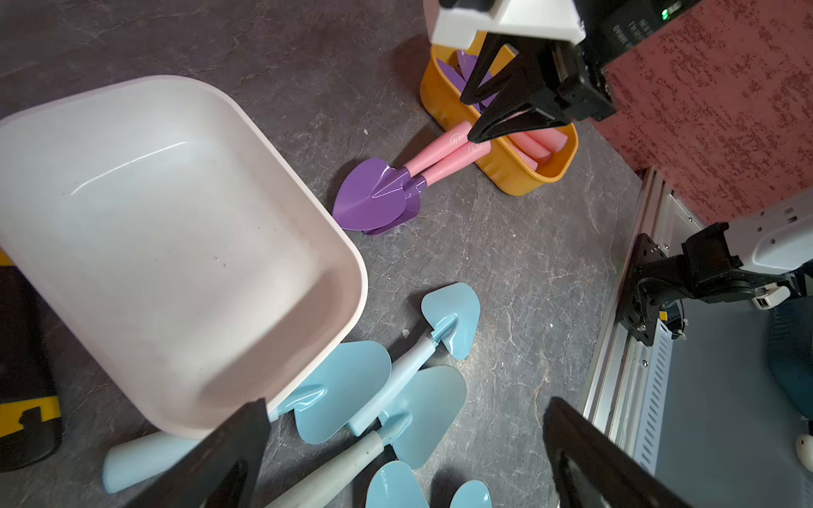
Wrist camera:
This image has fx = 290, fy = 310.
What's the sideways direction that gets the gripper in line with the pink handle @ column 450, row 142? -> right
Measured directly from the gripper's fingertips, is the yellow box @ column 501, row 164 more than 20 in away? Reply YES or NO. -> NO
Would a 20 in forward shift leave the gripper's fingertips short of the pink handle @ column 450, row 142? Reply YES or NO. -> NO
